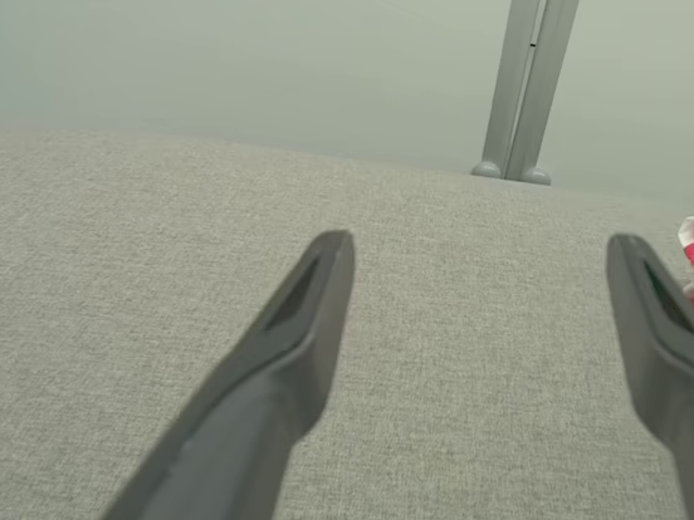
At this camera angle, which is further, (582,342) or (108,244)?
(108,244)

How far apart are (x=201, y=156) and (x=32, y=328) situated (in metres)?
0.202

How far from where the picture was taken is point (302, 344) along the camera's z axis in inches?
3.32

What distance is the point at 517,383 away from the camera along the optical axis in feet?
0.902

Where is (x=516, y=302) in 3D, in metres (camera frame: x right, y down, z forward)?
(0.092, 0.023, 0.324)

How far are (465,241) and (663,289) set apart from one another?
28.8 cm

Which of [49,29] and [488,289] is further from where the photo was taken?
[49,29]

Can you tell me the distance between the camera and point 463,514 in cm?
22.7

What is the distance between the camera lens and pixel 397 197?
42.2cm

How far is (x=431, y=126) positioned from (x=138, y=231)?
49.2 cm

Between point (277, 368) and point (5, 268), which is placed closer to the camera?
point (277, 368)

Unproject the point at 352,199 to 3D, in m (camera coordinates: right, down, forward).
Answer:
(0.005, -0.041, 0.413)

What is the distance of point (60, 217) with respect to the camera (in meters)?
0.380

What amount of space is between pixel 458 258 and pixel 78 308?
19.5cm

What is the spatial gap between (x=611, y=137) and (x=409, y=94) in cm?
27.1

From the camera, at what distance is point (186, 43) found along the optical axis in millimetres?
761

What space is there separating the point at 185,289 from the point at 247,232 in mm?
58

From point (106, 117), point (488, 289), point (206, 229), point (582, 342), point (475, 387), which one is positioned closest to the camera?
point (475, 387)

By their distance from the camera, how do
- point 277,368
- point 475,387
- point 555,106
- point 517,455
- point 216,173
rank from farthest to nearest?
1. point 555,106
2. point 216,173
3. point 475,387
4. point 517,455
5. point 277,368

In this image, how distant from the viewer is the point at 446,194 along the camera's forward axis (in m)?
0.433

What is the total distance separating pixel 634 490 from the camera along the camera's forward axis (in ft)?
0.762

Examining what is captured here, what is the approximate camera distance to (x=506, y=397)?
269 mm

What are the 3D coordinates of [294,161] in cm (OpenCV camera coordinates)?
(-3.7, -7.5, 47.0)
